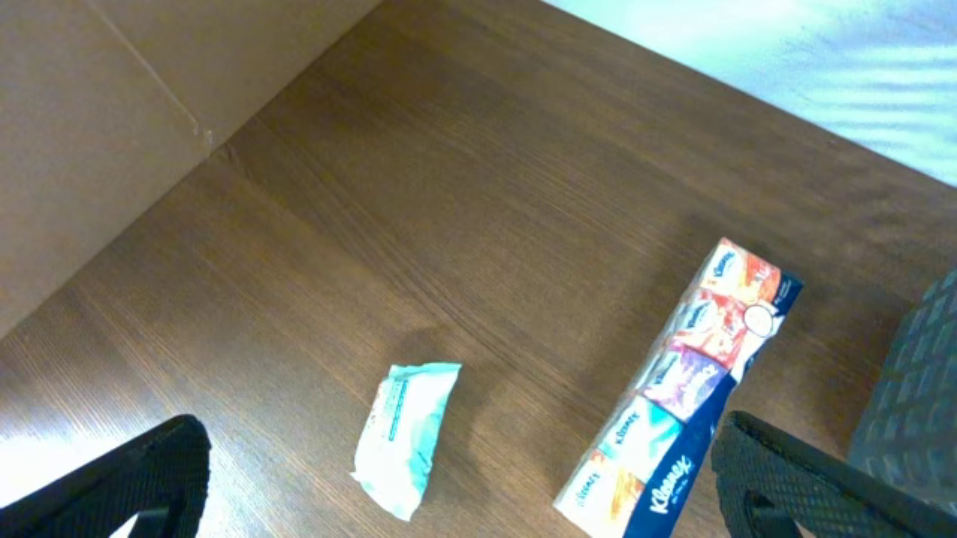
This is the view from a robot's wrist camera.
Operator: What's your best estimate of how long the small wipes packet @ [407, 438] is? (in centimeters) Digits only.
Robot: 11.3
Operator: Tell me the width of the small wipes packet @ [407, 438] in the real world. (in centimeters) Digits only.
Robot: 6.1
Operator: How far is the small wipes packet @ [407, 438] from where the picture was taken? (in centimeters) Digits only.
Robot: 38.6
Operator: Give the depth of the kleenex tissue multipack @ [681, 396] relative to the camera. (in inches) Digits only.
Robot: 14.4
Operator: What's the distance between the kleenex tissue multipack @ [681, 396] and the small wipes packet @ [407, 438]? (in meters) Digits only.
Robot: 0.214
